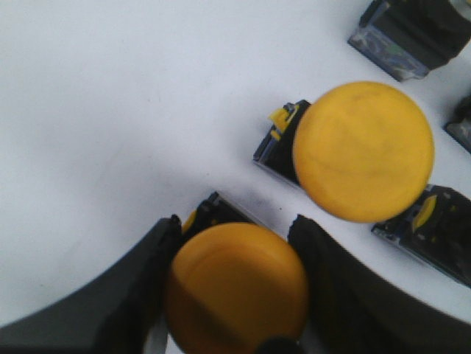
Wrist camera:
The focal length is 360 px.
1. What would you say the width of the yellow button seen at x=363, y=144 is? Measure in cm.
3.8 cm
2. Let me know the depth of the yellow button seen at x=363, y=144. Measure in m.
It's roughly 0.095 m from the lens.
